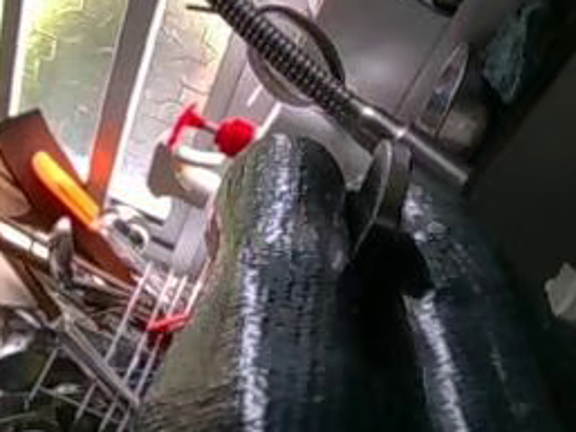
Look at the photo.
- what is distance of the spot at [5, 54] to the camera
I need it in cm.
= 72.6
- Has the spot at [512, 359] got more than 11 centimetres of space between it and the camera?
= no
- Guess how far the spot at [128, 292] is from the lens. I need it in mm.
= 777
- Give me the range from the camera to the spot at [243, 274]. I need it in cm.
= 6.7
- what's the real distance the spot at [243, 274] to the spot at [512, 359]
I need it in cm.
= 2.0
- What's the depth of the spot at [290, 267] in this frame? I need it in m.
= 0.068
